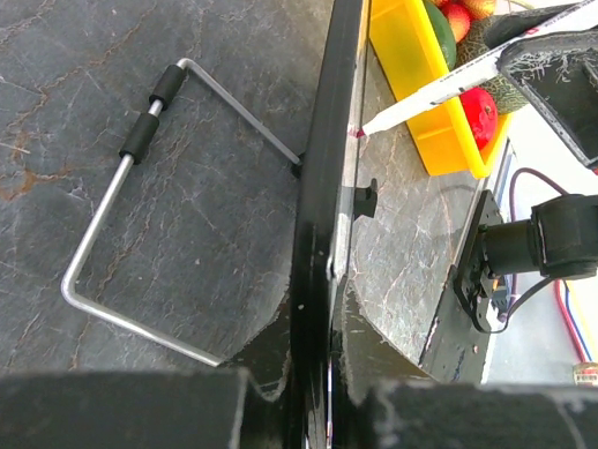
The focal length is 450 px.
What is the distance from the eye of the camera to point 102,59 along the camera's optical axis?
226 mm

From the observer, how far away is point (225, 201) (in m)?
0.268

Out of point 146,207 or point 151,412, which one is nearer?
point 151,412

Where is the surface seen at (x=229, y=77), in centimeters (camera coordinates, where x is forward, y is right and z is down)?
(28.9, -4.4, -9.2)

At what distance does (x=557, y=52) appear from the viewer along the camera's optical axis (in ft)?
0.547

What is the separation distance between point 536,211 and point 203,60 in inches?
15.75

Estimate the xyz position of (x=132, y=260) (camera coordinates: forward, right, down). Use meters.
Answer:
(0.218, -0.079, 0.017)

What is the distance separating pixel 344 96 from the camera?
9.0 cm

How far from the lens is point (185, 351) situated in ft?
0.753

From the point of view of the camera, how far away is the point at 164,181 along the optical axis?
0.785ft

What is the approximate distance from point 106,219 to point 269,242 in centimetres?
10.4

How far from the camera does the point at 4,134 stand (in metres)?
0.188

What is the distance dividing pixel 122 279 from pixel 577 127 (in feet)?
0.724

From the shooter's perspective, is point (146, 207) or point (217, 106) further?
point (217, 106)

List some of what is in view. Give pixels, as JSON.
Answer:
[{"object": "wire stand", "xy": [103, 210]}]

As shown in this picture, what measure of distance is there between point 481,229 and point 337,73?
0.506 meters

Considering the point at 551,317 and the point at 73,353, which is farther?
the point at 551,317

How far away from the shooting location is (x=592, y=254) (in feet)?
1.433
